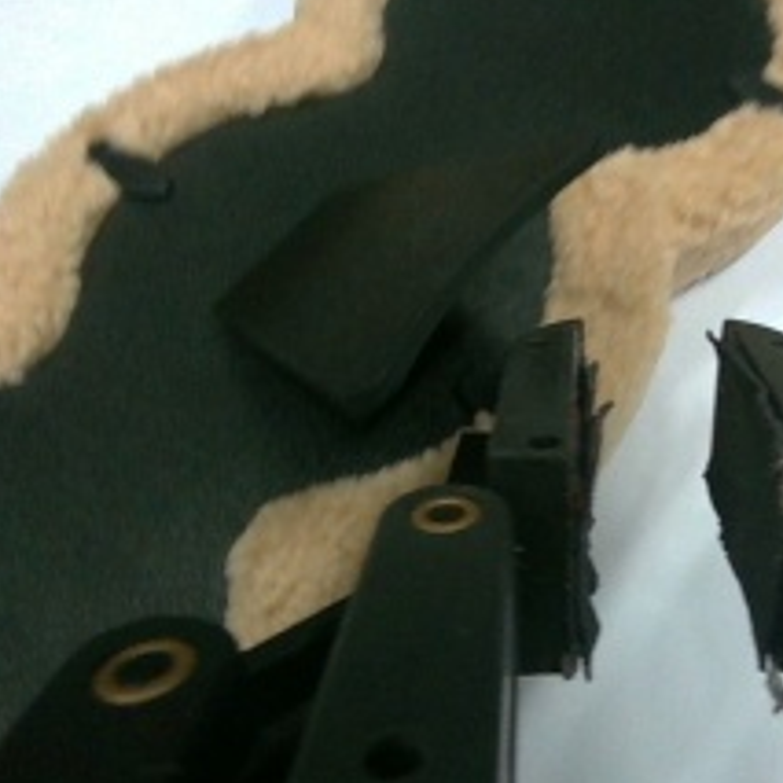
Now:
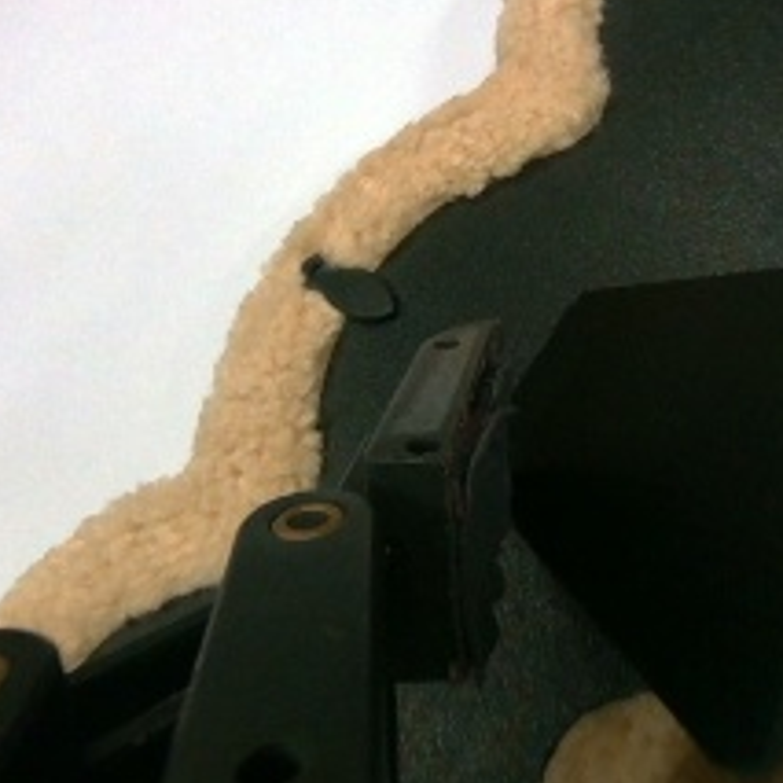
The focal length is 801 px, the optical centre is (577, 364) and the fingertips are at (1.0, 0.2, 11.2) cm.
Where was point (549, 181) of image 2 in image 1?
[321, 116]
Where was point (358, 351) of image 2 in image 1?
[131, 220]
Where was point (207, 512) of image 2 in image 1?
out of view
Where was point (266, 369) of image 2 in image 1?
[36, 218]
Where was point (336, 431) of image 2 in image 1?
[97, 277]
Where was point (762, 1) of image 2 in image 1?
[513, 14]
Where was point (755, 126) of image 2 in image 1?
[490, 95]
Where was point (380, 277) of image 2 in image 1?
[161, 166]
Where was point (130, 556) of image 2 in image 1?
out of view
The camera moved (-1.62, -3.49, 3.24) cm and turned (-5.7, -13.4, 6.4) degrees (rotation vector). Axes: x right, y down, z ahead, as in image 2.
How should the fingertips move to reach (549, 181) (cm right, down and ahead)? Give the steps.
Same point in image 1: (321, 116)
Lens distortion: small
With the camera's turn undone = (321, 116) rotated by (5.7, 13.4, -6.4) degrees = (481, 60)
Parallax in y = 60 - 181 = -121 px
Pixels from centre = 60 - 364 = -304 px
Depth = (focal length · move down - pixels from centre · move ahead) / parallax = (801 · (-3.49) - (-304) · 3.24) / (-121) = (-2795.49 - (-984.96)) / (-121) = -1810.53 / (-121) = 15.0 cm
Right of the camera = (x - centre x) · depth / focal length = (549 - 577) · 15.0 / 801 = -0.5 cm
Down from the camera = (y - centre y) · depth / focal length = (181 - 364) · 15.0 / 801 = -3.4 cm
From the fingertips = (right, down, depth) - fingertips = (-0.5, -3.4, 15.0) - (1.0, 0.2, 11.2) = (-1.5, -3.6, 3.8) cm
Is that point where the fingertips would close? no
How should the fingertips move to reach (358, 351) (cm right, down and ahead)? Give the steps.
Same point in image 1: (131, 220)
Lens distortion: small
With the camera's turn undone = (131, 220) rotated by (5.7, 13.4, -6.4) degrees = (330, 191)
Parallax in y = 191 - 351 = -160 px
Pixels from centre = 191 - 364 = -173 px
Depth = (focal length · move down - pixels from centre · move ahead) / parallax = (801 · (-3.49) - (-173) · 3.24) / (-160) = (-2795.49 - (-560.52)) / (-160) = -2234.97 / (-160) = 14.0 cm
Right of the camera = (x - centre x) · depth / focal length = (358 - 577) · 14.0 / 801 = -3.8 cm
Down from the camera = (y - centre y) · depth / focal length = (351 - 364) · 14.0 / 801 = -0.2 cm
From the fingertips = (right, down, depth) - fingertips = (-3.8, -0.2, 14.0) - (1.0, 0.2, 11.2) = (-4.8, -0.4, 2.8) cm
Is that point where the fingertips would close? no
